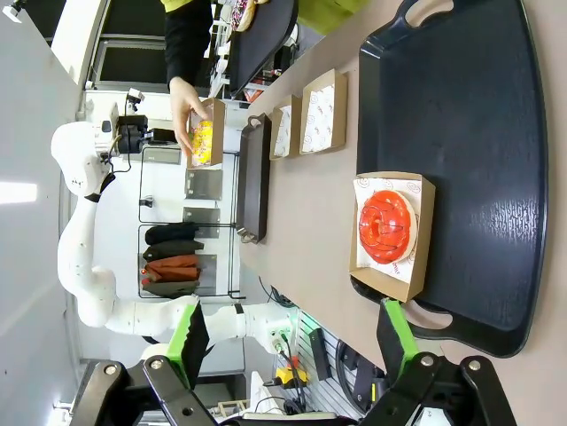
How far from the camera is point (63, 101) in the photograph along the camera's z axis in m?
2.99

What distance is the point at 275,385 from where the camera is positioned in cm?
106.9

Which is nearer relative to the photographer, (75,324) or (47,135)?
(47,135)

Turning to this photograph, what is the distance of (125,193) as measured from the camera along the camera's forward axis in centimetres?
398.1

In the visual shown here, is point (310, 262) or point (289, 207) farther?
point (289, 207)

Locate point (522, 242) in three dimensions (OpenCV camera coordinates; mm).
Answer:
(218, 20, 238)

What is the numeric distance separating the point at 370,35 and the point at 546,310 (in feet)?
1.39

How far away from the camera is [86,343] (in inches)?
151.95

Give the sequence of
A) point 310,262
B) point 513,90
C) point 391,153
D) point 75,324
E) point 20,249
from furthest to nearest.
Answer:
point 75,324, point 20,249, point 310,262, point 391,153, point 513,90

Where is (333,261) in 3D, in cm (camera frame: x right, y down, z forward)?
(8.8, 7.3, 56.9)

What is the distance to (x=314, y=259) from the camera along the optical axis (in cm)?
63.8

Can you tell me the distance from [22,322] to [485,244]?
3.48m

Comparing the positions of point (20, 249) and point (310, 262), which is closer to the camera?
point (310, 262)

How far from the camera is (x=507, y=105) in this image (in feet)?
0.81

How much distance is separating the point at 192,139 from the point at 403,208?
1.626 ft

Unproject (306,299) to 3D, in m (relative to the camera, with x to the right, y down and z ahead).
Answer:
(0.046, 0.167, 0.667)

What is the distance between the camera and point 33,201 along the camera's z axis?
2563 millimetres

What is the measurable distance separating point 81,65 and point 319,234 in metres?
4.24

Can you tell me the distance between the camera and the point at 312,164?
66.0cm

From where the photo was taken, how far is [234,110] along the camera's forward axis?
4.31 m

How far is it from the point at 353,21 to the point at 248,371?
4.50m

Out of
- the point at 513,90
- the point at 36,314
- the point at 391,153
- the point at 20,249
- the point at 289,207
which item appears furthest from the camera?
the point at 36,314

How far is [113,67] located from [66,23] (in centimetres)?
103.4
